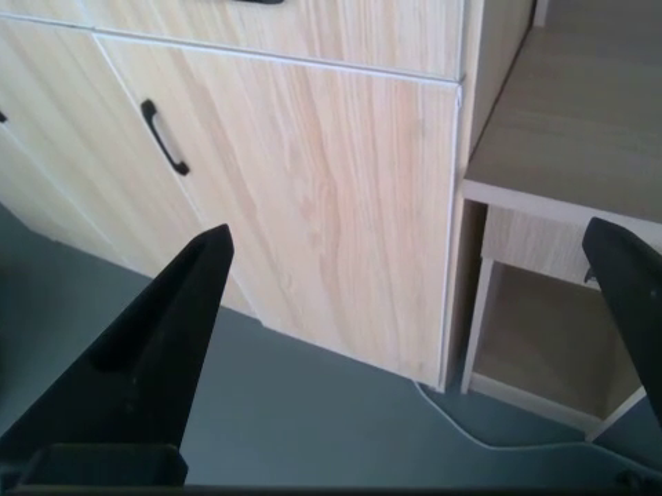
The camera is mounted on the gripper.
The counter near (544, 331) lies at roughly 95.2 cm from the camera.
The spot at pixel (76, 418) lies at roughly 7.6 cm from the camera.
The spot at pixel (422, 287) lies at roughly 66.5 cm from the camera.
The spot at pixel (50, 248) lies at roughly 143.2 cm from the camera.
The spot at pixel (362, 419) lies at roughly 101.3 cm from the camera.
The spot at pixel (236, 121) lies at roughly 55.8 cm from the camera.
Out of the spot at pixel (643, 442) and the spot at pixel (116, 361), closest to the camera is the spot at pixel (116, 361).
A straight line from the spot at pixel (362, 419) to the counter near (544, 331) would be 45.0 cm long.
